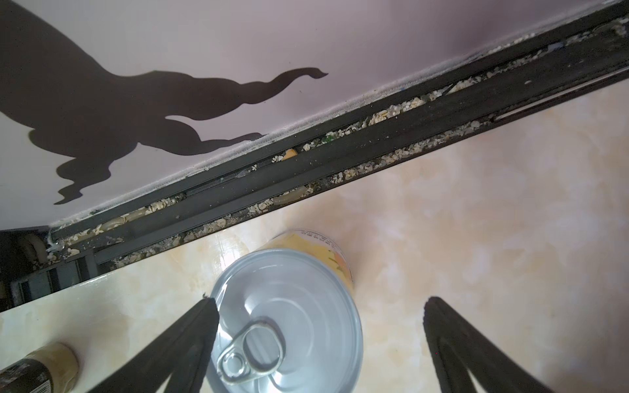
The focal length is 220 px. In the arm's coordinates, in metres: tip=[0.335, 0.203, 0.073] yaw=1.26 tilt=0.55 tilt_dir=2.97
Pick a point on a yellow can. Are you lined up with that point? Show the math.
Yellow can: pixel (289, 316)
Going straight down, the gripper lands at: (316, 310)
Gap right in the image ≈ -0.013 m
Gap up in the image ≈ -0.003 m
Image right, in the arm's axes = (cos(yaw), sin(yaw)) = (cos(1.26), sin(1.26)) = (0.306, 0.952)
Image up, in the arm's axes = (-sin(yaw), cos(yaw)) = (-0.952, 0.306)
Move = gap right × image right + gap up × image up = -0.013 × (0.306, 0.952) + (-0.003) × (-0.952, 0.306) = (-0.001, -0.013) m
Target = tip + move = (0.335, 0.203) + (-0.001, -0.013) = (0.334, 0.190) m
Length of the move = √((-0.001)² + (-0.013)²) = 0.013 m
Lined up (within 0.02 m)? 0.013 < 0.02, so yes
